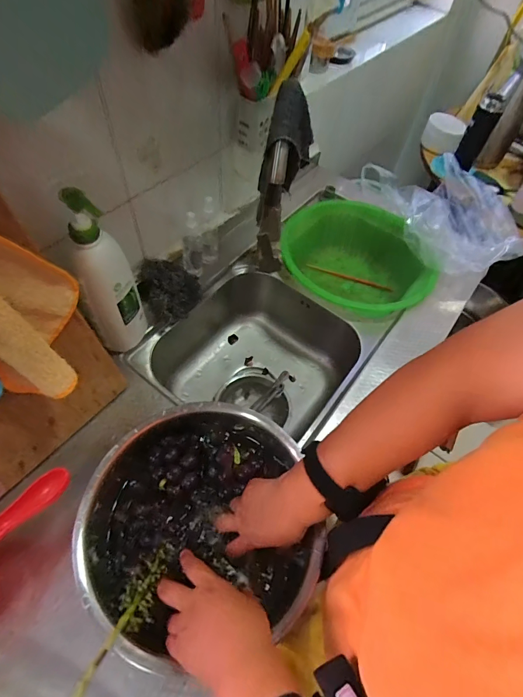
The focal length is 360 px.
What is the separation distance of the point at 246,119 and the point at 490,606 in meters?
0.720

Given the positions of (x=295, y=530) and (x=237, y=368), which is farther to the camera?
(x=237, y=368)

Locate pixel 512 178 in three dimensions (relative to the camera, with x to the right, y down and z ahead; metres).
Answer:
(0.706, -0.477, 1.013)

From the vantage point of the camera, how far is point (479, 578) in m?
0.191

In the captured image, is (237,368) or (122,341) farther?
(237,368)

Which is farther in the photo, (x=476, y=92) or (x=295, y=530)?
(x=476, y=92)

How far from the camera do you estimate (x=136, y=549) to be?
44.4cm

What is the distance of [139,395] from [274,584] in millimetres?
352

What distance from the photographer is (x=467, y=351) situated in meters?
0.295

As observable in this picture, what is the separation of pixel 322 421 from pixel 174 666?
40.0 centimetres

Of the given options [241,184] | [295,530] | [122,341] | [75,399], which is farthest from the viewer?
[241,184]

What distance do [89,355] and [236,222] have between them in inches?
17.02

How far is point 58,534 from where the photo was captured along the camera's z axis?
50.1 cm

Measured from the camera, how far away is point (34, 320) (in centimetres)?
43.5

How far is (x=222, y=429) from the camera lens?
21.19 inches

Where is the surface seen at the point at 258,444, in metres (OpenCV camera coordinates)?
(-0.005, 0.141, 0.531)

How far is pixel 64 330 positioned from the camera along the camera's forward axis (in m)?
0.477

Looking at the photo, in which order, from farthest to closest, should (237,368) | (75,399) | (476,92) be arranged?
(476,92)
(237,368)
(75,399)

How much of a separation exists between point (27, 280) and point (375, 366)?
569 millimetres

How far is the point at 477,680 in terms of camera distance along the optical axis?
165 millimetres

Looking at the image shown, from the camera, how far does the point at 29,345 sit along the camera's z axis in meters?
0.382

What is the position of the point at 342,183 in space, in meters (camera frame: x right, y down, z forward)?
(0.219, -0.445, 0.969)

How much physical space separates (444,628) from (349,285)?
782 millimetres
